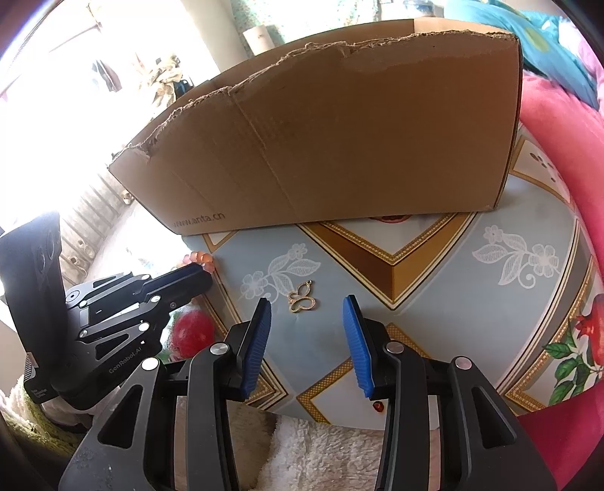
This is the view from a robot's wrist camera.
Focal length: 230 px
the table seen at x=434, y=313 distance from lens - 10.8 centimetres
nearer the camera, the point at x=314, y=276 or the point at x=421, y=124 - The point at x=421, y=124
the point at x=467, y=393 vs the gold butterfly pendant closest - The point at x=467, y=393
distance from camera to the point at x=291, y=68 - 7.5 centimetres
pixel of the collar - Not in this picture
depth of the cardboard box seen at x=339, y=143 - 10.7 centimetres
